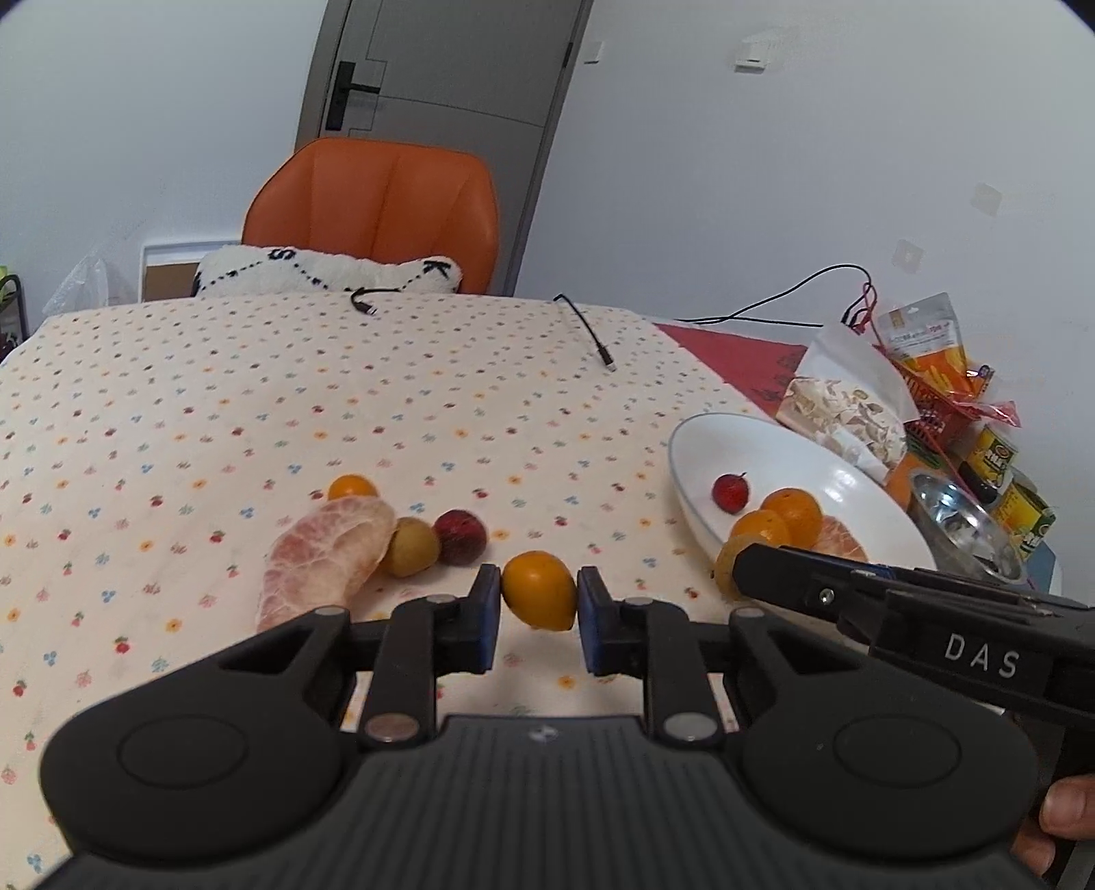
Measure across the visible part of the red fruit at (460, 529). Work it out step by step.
Actual size ~ 2.5 cm
Opposite edges: (456, 509), (467, 564)
Size in pixels = sqrt((467 - 456)**2 + (564 - 509)**2) = 56 px
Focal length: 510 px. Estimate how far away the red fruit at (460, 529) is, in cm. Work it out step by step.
Depth = focal length * actual size / size in pixels = 510 * 2.5 / 56 = 22.8 cm
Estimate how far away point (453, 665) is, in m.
0.099
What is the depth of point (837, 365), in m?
0.440
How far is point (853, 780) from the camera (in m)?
0.043
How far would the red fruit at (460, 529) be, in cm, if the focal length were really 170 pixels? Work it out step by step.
Depth = focal length * actual size / size in pixels = 170 * 2.5 / 56 = 7.6 cm
